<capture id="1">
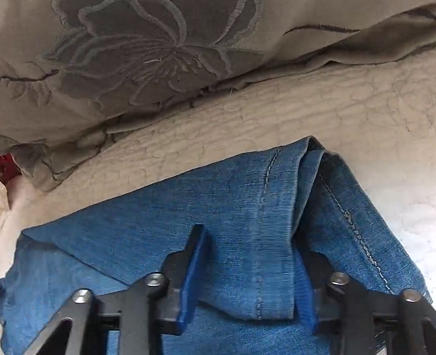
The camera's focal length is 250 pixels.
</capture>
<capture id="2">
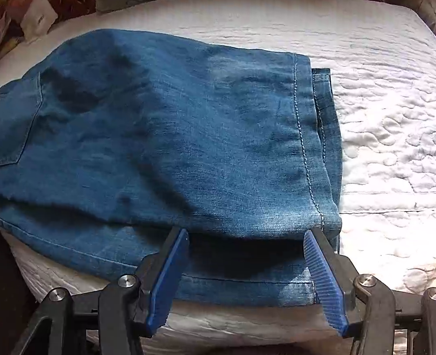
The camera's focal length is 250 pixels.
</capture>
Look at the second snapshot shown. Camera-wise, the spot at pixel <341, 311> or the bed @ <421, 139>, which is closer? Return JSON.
{"answer": "spot at pixel <341, 311>"}

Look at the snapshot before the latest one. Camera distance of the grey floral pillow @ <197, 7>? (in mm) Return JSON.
{"answer_mm": 102}

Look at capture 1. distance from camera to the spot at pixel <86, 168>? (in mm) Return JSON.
{"answer_mm": 251}

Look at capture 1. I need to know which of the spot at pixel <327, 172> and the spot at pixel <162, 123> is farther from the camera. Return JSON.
{"answer": "spot at pixel <162, 123>"}

